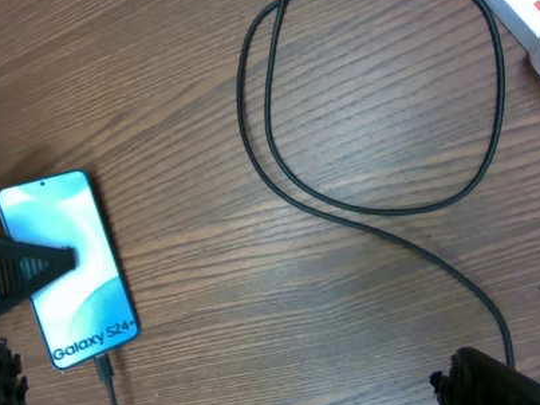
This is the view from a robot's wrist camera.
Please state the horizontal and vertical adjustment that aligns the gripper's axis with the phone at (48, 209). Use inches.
left by 6.6 and down by 3.3
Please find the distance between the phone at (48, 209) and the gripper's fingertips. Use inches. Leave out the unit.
12.9
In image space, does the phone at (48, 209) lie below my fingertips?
no
